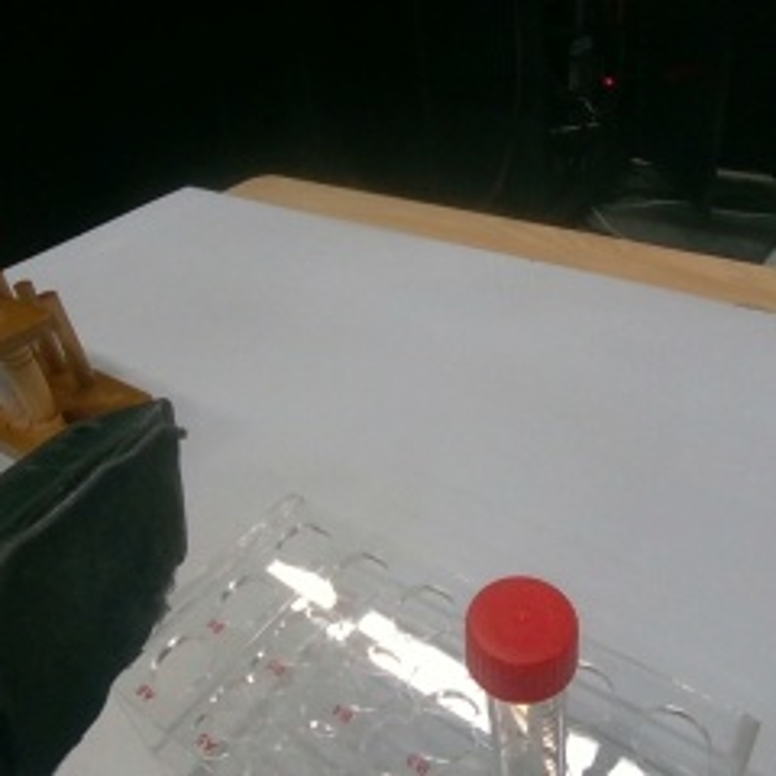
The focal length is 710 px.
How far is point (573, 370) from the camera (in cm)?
40.3
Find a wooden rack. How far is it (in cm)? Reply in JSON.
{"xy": [21, 337], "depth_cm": 32.3}
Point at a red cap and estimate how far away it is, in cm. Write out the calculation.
Location: (522, 615)
Edge pixels: (522, 577), (522, 703)
Size in the image = 703 − 577 = 126 px
Physical size ≈ 2.2 cm
Distance = focal length × physical size / size in the image = 710 × 2.2 / 126 = 12.4 cm
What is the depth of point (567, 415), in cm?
37.2
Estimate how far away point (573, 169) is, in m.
1.895
